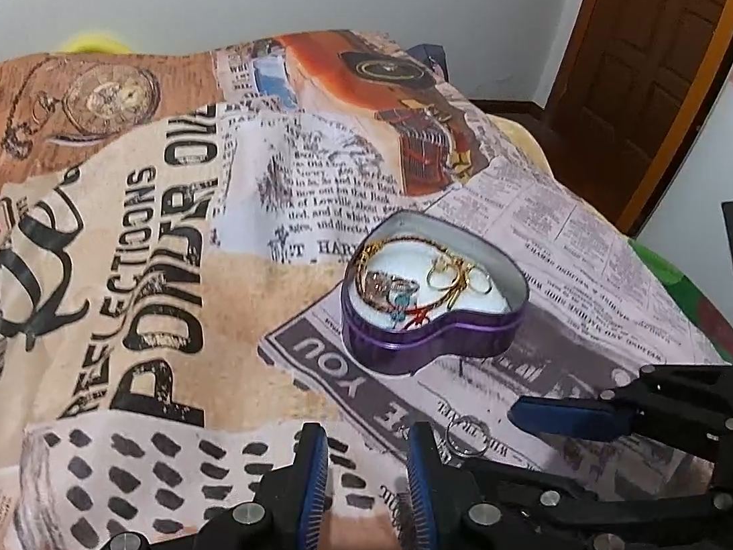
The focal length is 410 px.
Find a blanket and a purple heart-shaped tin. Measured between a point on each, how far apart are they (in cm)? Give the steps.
Blanket: at (153, 275), depth ≈ 18.9 cm
Purple heart-shaped tin: at (422, 345), depth ≈ 20.3 cm
Difference in the image plane ≈ 14.1 cm
Depth difference = 20.3 − 18.9 = 1.4 cm
Straight-line distance = √(difference in the image plane² + depth difference²) = √(14.1² + 1.4²) = 14.2 cm
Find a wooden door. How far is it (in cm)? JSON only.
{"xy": [656, 35], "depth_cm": 109.3}
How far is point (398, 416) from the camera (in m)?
0.197
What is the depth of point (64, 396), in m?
0.144
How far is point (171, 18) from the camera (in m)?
0.870
